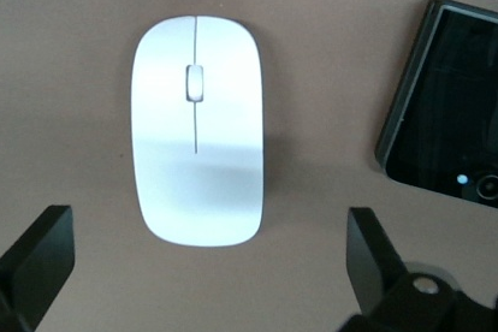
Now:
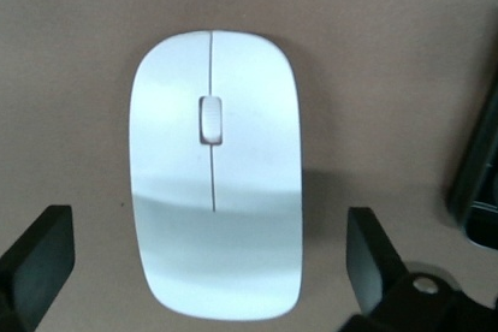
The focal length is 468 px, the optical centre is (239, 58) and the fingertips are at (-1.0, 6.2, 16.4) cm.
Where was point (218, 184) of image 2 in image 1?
[199, 132]
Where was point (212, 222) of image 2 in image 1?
[193, 164]
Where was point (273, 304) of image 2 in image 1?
[239, 234]
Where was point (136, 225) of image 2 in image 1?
[135, 167]
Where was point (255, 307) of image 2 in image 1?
[225, 236]
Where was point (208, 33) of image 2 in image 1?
[193, 17]
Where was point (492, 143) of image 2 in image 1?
[404, 104]
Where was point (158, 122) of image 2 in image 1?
[153, 85]
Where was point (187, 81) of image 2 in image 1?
[176, 53]
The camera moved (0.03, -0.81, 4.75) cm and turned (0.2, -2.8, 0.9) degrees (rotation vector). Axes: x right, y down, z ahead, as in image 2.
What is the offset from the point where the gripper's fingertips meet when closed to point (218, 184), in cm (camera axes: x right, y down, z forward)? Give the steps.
Match in image 1: (199, 132)
Lens distortion: small
Corrected for the turn = (199, 132) rotated by (-0.2, 2.8, -0.9) degrees = (223, 134)
Shift in y = 134 − 184 = -50 px
Pixels from centre = 134 − 58 = 76 px
Depth = (focal length × move down − pixels from centre × move ahead) / shift = (468 × (-0.81) − 76 × 4.75) / (-50) = (-379.08 − 361) / (-50) = -740.08 / (-50) = 14.8 cm
Right of the camera = (x − centre x) × depth / focal length = (218 − 239) × 14.8 / 468 = -0.7 cm
Down from the camera = (y − centre y) × depth / focal length = (184 − 58) × 14.8 / 468 = 4.0 cm
From the fingertips = (right, down, depth) − fingertips = (-0.7, 4.0, 14.8) − (-1.0, 6.2, 16.4) = (0.3, -2.2, -1.6) cm
Between the fingers? no
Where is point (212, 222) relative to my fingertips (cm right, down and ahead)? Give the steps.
Match in image 1: (193, 164)
Lens distortion: small
Corrected for the turn = (193, 164) rotated by (-0.2, 2.8, -0.9) degrees = (218, 166)
Shift in y = 166 − 222 = -56 px
Pixels from centre = 166 − 58 = 108 px
Depth = (focal length × move down − pixels from centre × move ahead) / shift = (468 × (-0.81) − 108 × 4.75) / (-56) = (-379.08 − 513) / (-56) = -892.08 / (-56) = 15.9 cm
Right of the camera = (x − centre x) × depth / focal length = (212 − 239) × 15.9 / 468 = -0.9 cm
Down from the camera = (y − centre y) × depth / focal length = (222 − 58) × 15.9 / 468 = 5.6 cm
From the fingertips = (right, down, depth) − fingertips = (-0.9, 5.6, 15.9) − (-1.0, 6.2, 16.4) = (0.1, -0.6, -0.5) cm
Between the fingers? yes
